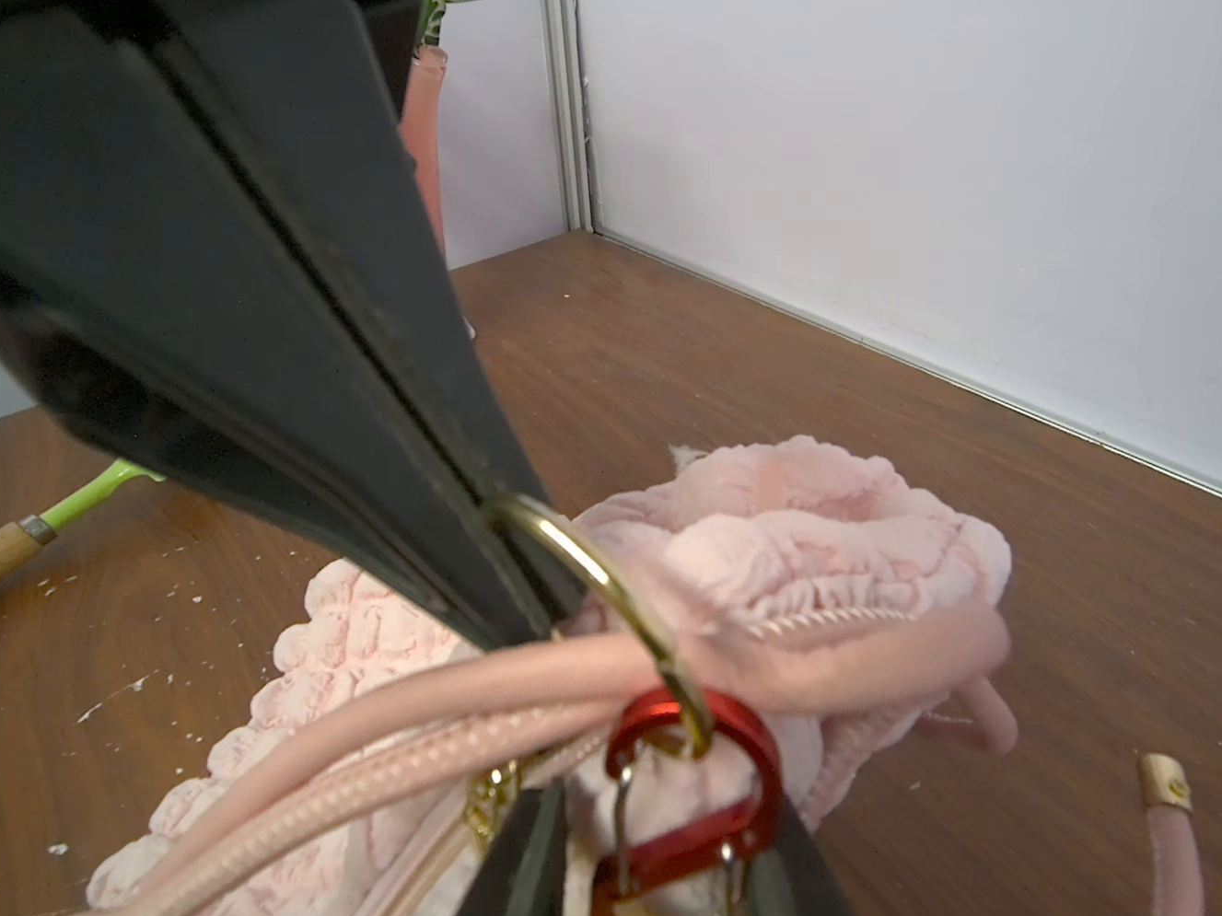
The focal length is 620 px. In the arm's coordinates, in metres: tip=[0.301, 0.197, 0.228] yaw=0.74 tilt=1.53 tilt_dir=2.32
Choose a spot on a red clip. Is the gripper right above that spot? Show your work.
Red clip: at (725, 837)
Where the gripper would land: (627, 802)
Gap right in the picture ≈ 0.013 m
Gap up in the picture ≈ -0.009 m
Picture right, in the arm's axes = (cos(yaw), sin(yaw)) = (cos(0.74), sin(0.74)) = (0.738, 0.674)
Picture up, in the arm's axes = (-sin(yaw), cos(yaw)) = (-0.674, 0.738)
Move = gap right · picture right + gap up · picture up = 0.013 · (0.738, 0.674) + (-0.009) · (-0.674, 0.738) = (0.016, 0.002) m
Goal = tip + move = (0.301, 0.197) + (0.016, 0.002) = (0.317, 0.199) m
Length of the move = √(0.016² + 0.002²) = 0.016 m
Lined up (within 0.02 m)? 0.016 < 0.02, so yes
